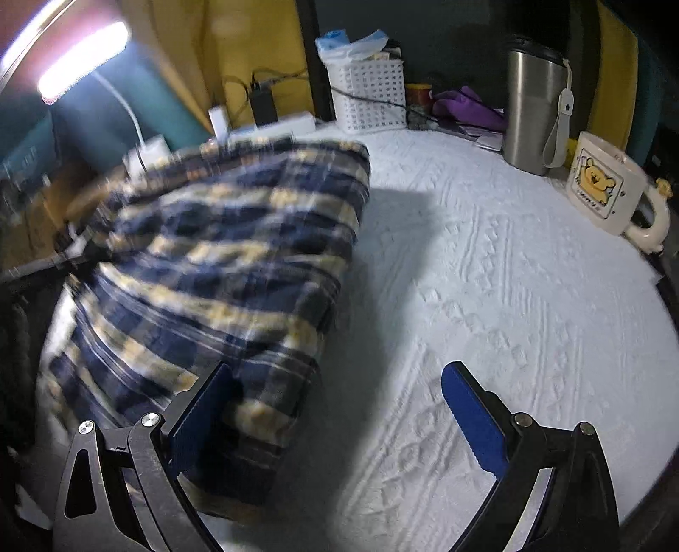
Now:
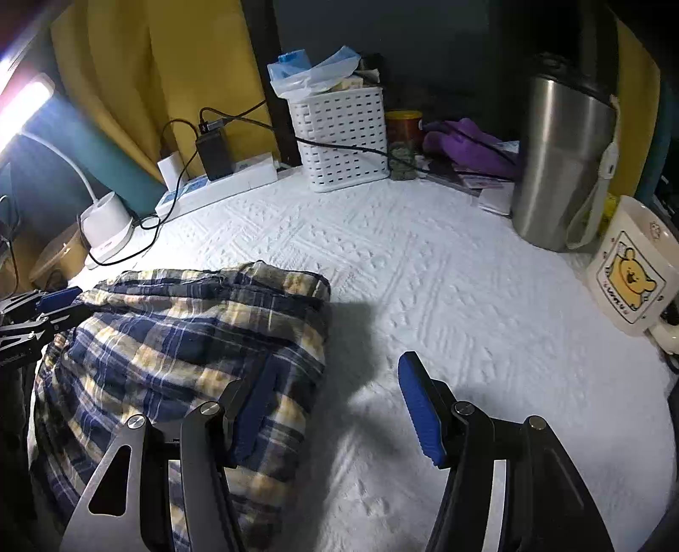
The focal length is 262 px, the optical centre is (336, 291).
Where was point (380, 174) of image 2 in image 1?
[401, 125]
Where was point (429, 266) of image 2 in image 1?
[443, 171]
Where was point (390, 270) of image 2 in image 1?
[415, 172]
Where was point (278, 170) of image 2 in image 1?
[316, 123]
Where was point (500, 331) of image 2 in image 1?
[499, 205]
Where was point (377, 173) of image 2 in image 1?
[398, 124]
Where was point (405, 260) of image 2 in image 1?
[425, 168]
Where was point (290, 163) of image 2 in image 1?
[324, 119]
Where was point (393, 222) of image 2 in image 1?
[413, 151]
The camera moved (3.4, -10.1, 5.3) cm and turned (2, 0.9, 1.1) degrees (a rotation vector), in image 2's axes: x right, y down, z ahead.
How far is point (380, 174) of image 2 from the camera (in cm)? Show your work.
Match in image 1: (401, 125)
Lens distortion: too large to triangulate
Depth by eye ≈ 28.5 cm
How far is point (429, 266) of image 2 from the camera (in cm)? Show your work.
Match in image 1: (443, 171)
Lens distortion: too large to triangulate
Depth by eye ≈ 19.4 cm
